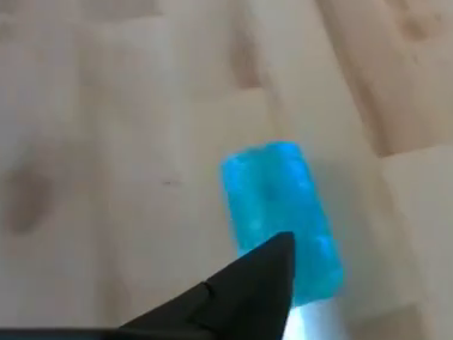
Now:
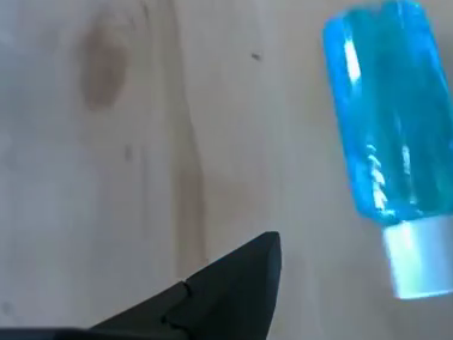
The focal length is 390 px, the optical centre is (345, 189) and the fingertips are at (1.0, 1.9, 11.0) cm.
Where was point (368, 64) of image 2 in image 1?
[257, 189]
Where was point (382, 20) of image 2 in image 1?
[267, 157]
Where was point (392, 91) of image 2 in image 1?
[276, 207]
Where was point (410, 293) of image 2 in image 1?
out of view
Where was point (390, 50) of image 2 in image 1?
[273, 178]
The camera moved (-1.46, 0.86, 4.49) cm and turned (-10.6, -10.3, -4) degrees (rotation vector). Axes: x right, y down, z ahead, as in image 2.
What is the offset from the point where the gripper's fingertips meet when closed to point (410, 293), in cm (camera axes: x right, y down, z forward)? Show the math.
In image 1: out of view, so can't triangulate
Estimated depth ≈ 10.9 cm
Right of the camera = (x - centre x) · depth / focal length = (410 - 345) · 10.9 / 390 = 1.8 cm
Down from the camera = (y - centre y) · depth / focal length = (293 - 189) · 10.9 / 390 = 2.9 cm
Offset = (right, down, depth) - fingertips = (1.8, 2.9, 10.9) - (1.0, 1.9, 11.0) = (0.8, 1.0, -0.1) cm
Between the fingers? yes
